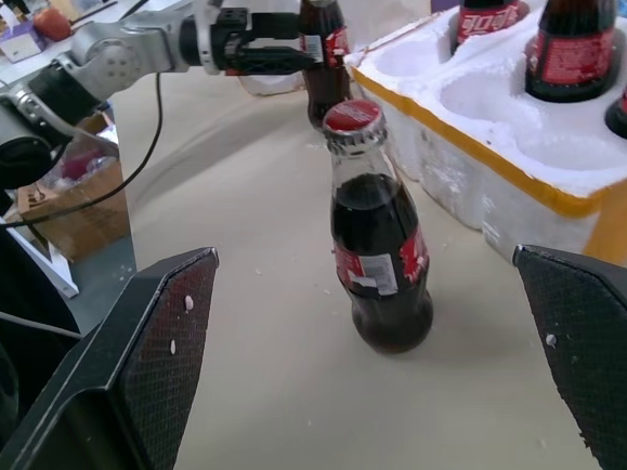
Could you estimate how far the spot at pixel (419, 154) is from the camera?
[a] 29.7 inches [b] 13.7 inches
b
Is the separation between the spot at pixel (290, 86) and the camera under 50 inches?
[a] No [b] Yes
b
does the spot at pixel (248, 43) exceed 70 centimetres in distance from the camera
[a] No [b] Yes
a
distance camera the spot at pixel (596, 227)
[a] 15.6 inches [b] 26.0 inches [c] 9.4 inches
c
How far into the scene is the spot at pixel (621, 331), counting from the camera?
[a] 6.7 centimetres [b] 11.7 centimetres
a
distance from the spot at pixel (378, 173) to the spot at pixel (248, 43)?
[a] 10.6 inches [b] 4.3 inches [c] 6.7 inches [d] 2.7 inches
a
